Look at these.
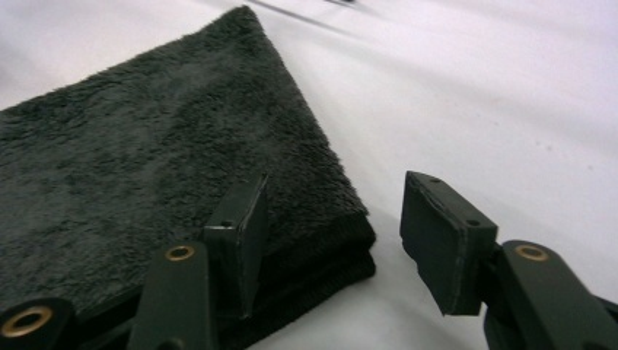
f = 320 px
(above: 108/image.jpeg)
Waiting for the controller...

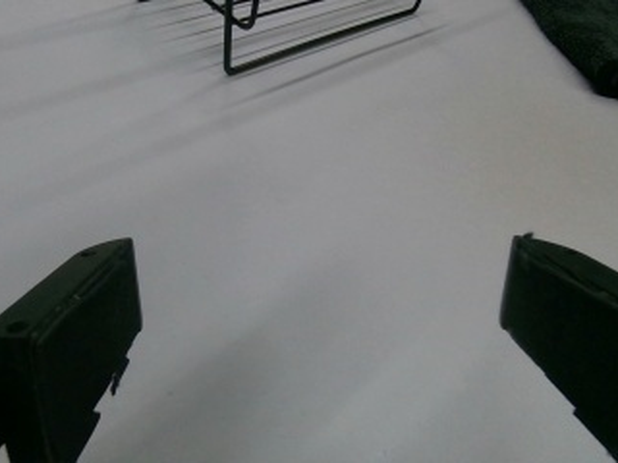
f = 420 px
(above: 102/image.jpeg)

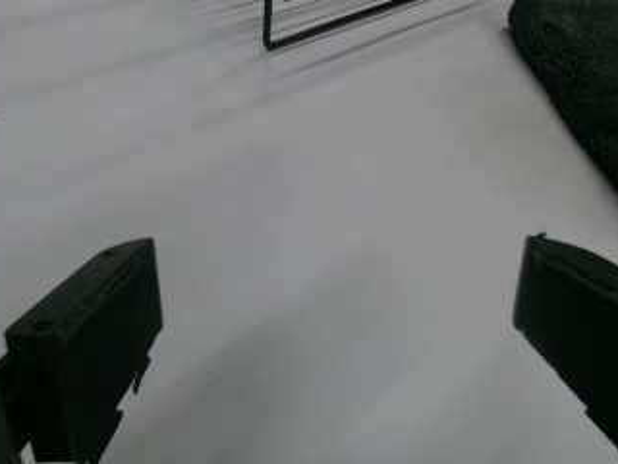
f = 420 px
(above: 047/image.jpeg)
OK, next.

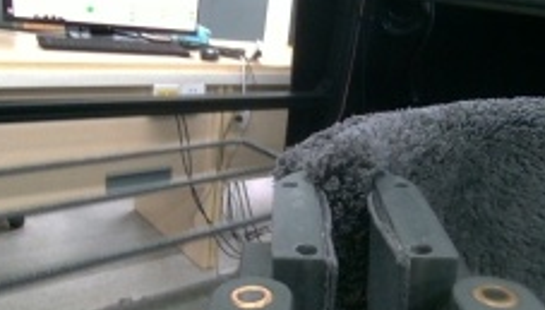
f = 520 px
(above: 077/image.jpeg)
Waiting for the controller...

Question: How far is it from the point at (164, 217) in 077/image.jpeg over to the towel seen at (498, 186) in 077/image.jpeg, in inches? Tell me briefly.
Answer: About 75.4 inches.

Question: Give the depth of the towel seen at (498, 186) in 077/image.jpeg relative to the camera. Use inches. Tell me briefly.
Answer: It's about 6.3 inches away.

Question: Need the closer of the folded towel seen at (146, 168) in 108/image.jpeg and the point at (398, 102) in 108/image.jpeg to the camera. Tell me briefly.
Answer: Pretty sure it's the folded towel seen at (146, 168) in 108/image.jpeg.

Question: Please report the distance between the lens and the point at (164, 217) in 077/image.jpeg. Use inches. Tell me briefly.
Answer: That's 78.6 inches.

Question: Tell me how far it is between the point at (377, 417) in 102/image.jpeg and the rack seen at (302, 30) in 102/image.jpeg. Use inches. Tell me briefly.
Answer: ~10.5 inches

